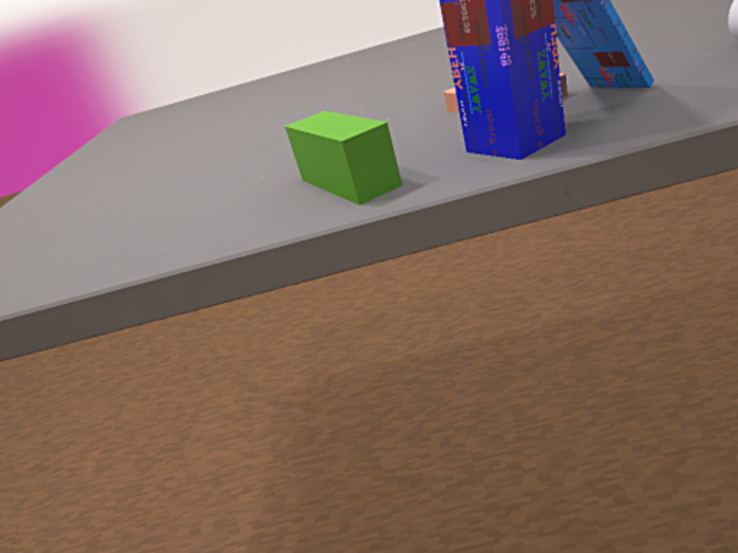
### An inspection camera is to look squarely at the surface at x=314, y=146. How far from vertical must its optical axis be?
Approx. 90 deg.

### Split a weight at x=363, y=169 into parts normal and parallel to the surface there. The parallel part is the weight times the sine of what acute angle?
Approx. 90 deg.

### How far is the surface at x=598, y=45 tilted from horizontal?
Approx. 55 deg.

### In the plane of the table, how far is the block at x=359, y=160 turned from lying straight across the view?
Approx. 60 deg.

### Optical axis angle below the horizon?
Approx. 28 deg.

